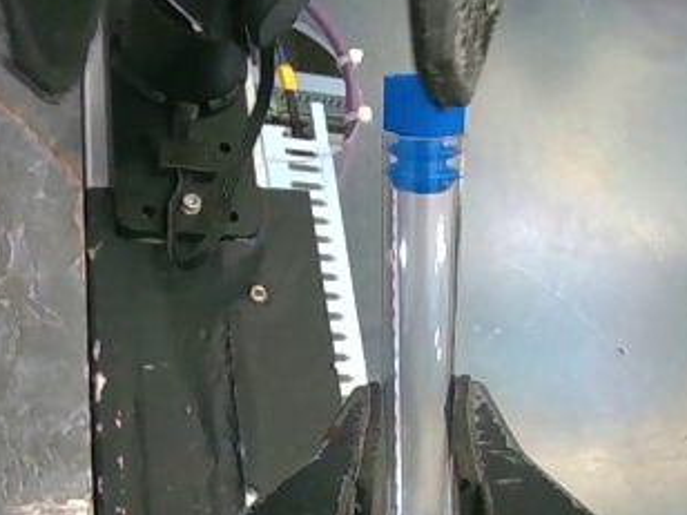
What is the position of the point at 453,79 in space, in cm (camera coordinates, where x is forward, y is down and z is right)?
(11.1, -2.3, 1.4)

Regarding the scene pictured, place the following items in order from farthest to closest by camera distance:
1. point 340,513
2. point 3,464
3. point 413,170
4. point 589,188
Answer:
1. point 589,188
2. point 3,464
3. point 413,170
4. point 340,513

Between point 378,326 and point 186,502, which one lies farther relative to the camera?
point 378,326

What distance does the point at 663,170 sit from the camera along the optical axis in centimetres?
59.8

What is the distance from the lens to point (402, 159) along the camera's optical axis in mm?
129

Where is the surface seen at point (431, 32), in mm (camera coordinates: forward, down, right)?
(107, -27, 11)

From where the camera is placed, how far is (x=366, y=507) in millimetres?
90

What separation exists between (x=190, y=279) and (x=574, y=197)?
258mm

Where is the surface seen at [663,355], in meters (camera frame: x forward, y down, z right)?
(0.518, 0.060, 0.196)

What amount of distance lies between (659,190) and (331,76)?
0.241m

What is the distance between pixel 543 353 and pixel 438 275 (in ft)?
1.196

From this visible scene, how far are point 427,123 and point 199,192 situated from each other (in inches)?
12.51

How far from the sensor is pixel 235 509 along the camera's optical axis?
0.380m

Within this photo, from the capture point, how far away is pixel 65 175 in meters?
0.425

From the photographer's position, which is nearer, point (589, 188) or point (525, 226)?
point (525, 226)

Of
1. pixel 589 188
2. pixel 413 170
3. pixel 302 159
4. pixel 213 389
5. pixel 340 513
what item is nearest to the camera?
pixel 340 513

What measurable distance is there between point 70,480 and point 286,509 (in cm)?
29.9

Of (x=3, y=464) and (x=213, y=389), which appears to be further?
(x=213, y=389)

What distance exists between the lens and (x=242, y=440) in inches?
15.49

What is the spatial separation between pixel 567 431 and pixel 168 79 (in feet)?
0.901

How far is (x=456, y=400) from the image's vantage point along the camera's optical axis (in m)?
0.128

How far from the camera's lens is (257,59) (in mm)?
478

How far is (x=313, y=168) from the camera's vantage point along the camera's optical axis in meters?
0.480
